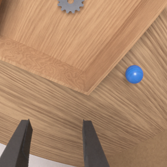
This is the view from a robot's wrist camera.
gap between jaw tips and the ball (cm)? Approx. 23.0 centimetres
